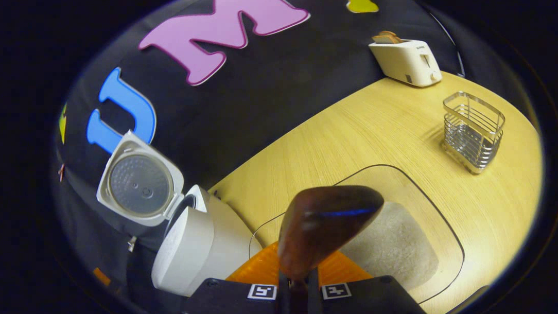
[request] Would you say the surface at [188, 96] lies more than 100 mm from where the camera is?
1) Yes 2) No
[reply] 1) Yes
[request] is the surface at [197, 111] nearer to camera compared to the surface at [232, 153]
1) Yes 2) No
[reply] 1) Yes
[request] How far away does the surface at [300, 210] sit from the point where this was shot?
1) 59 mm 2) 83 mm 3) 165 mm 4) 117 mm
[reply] 1) 59 mm
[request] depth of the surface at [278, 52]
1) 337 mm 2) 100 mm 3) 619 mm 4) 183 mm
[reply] 1) 337 mm
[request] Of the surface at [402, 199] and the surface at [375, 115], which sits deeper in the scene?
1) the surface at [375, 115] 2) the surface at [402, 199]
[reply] 1) the surface at [375, 115]
